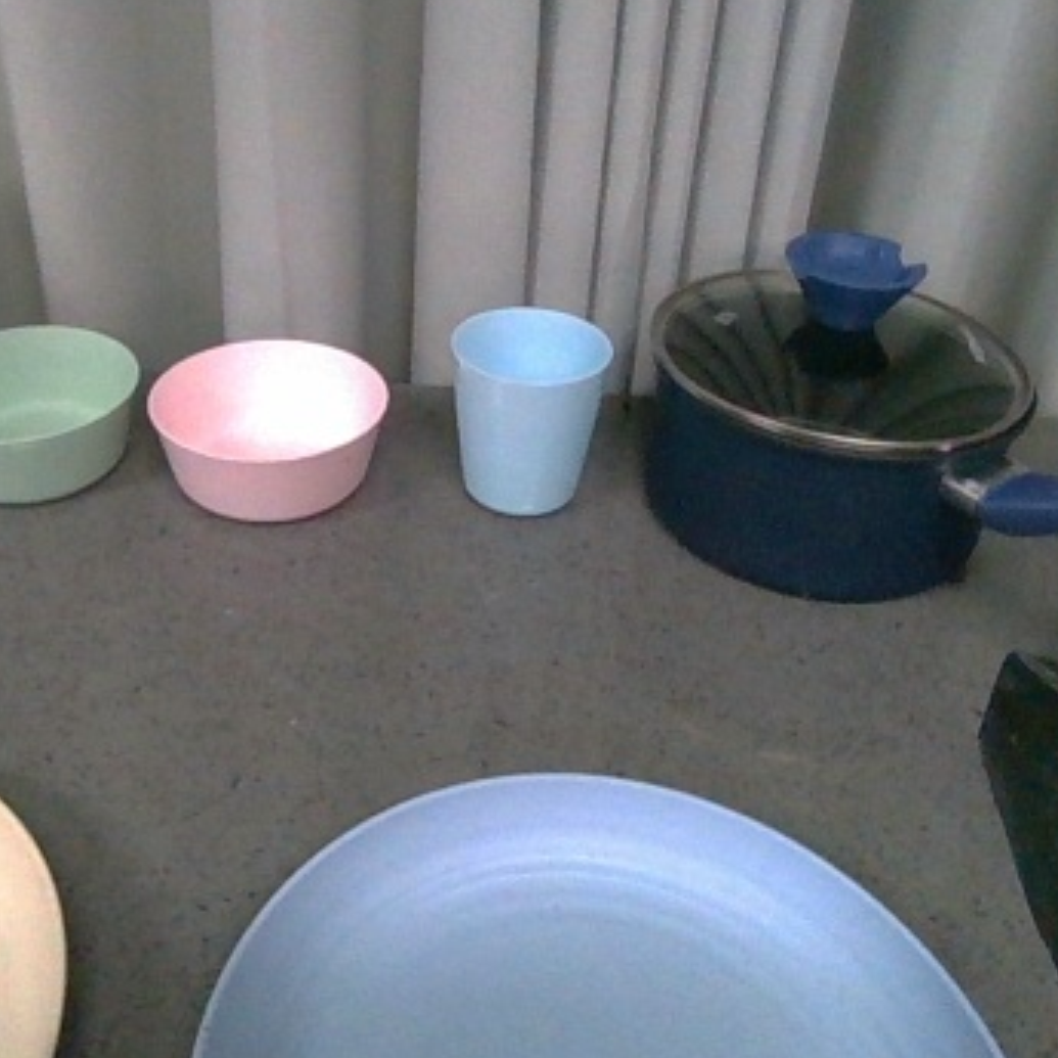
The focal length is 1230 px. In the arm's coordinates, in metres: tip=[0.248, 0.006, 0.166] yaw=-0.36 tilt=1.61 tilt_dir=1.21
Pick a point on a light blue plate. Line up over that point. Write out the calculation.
Light blue plate: pixel (522, 952)
Where the gripper would land: below the picture
Offset right in the picture ≈ 0.032 m
Offset up in the picture ≈ 0.181 m
Picture right, in the arm's axes = (cos(yaw), sin(yaw)) = (cos(-0.36), sin(-0.36)) = (0.936, -0.352)
Picture up, in the arm's axes = (-sin(yaw), cos(yaw)) = (0.352, 0.936)
Move = offset right · picture right + offset up · picture up = 0.032 · (0.936, -0.352) + 0.181 · (0.352, 0.936) = (0.094, 0.158) m
Goal = tip + move = (0.248, 0.006) + (0.094, 0.158) = (0.342, 0.164) m
Length of the move = √(0.094² + 0.158²) = 0.184 m
Lined up to begin with (within 0.02 m)? 0.184 ≥ 0.02, so no
